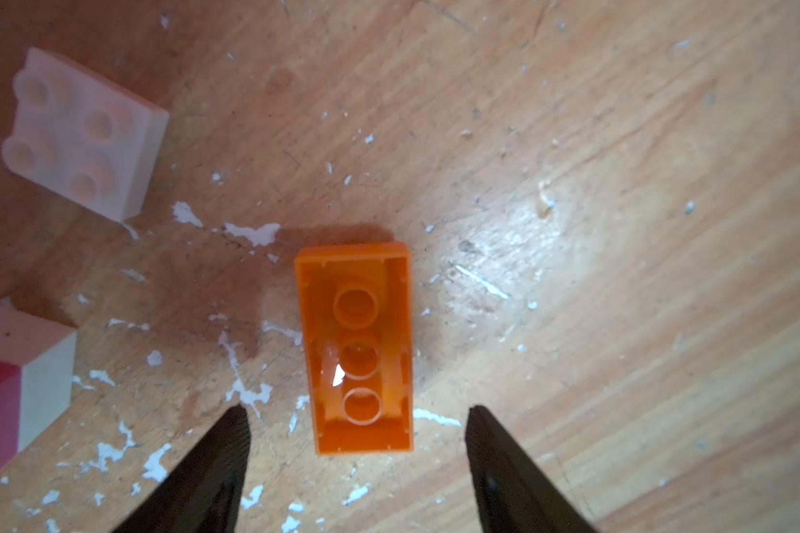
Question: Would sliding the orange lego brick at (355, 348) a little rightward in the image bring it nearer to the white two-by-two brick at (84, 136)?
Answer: No

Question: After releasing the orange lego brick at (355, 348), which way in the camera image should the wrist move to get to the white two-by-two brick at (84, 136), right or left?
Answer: Left

